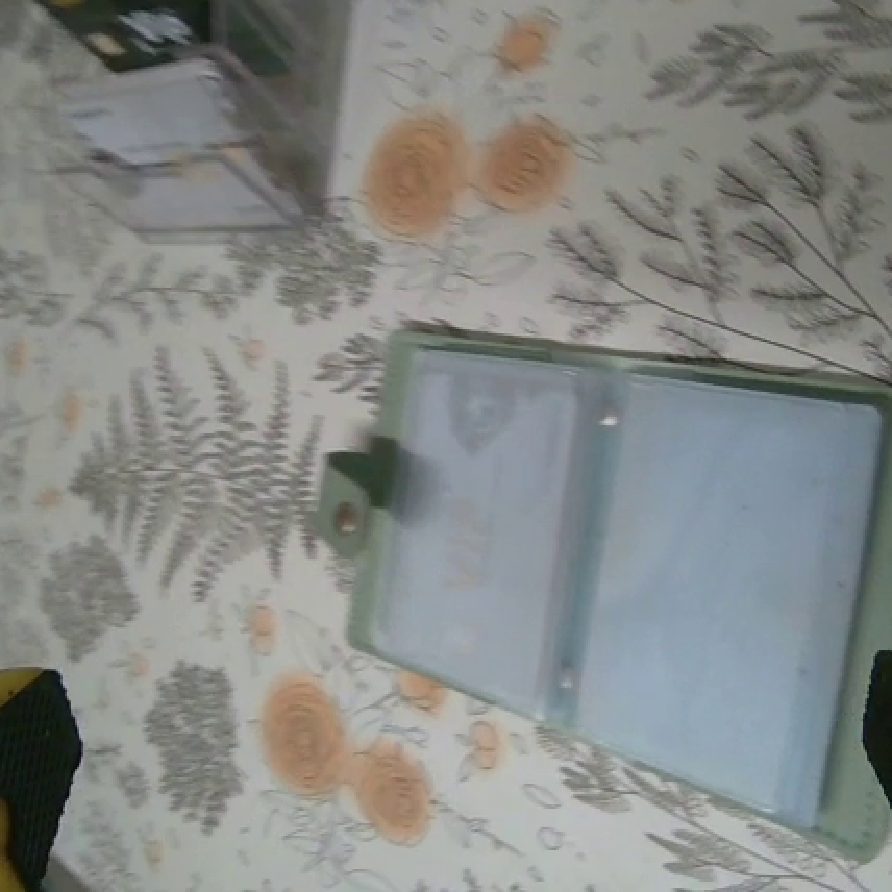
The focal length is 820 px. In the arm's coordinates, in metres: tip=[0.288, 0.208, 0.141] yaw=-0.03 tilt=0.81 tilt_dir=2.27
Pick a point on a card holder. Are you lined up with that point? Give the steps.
Card holder: at (659, 557)
Spot straight below the gripper: (757, 595)
Offset right in the image ≈ -0.023 m
Offset up in the image ≈ 0.008 m
Image right, in the arm's axes = (cos(yaw), sin(yaw)) = (cos(-0.03), sin(-0.03)) = (1.000, -0.030)
Image up, in the arm's axes = (-sin(yaw), cos(yaw)) = (0.030, 1.000)
Move = offset right × image right + offset up × image up = -0.023 × (1.000, -0.030) + 0.008 × (0.030, 1.000) = (-0.023, 0.009) m
New position = tip + move = (0.288, 0.208) + (-0.023, 0.009) = (0.265, 0.217) m
Length of the move = √((-0.023)² + 0.009²) = 0.025 m
Lined up (within 0.02 m)? 0.025 ≥ 0.02, so no
